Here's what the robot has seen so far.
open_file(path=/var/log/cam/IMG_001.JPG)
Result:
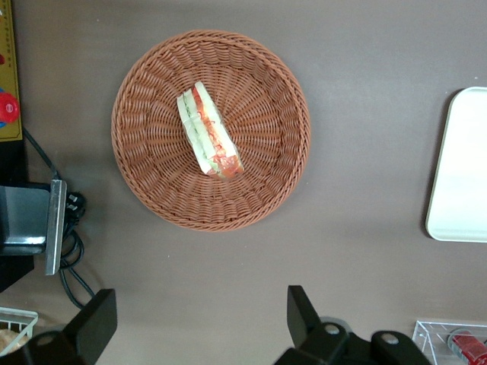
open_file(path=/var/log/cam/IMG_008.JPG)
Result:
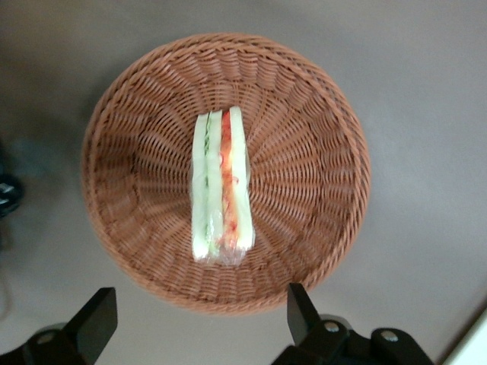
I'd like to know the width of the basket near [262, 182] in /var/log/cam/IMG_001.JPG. Maybe 29.1 cm.
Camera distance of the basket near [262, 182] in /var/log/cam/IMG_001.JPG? I'd say 49.3 cm.
